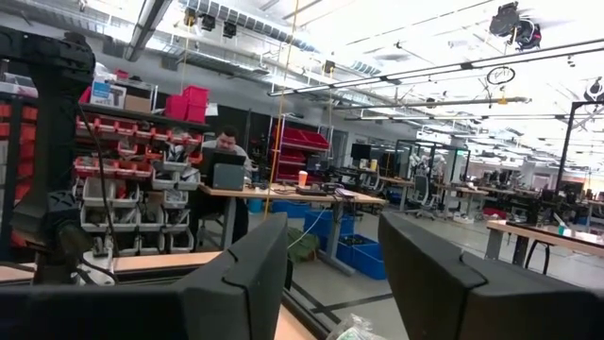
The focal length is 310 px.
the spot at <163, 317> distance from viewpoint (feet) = 0.1
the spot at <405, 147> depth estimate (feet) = 18.6
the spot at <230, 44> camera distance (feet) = 15.0
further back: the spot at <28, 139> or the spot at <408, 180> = spot at <408, 180>
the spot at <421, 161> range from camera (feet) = 18.5
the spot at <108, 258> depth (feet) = 2.0
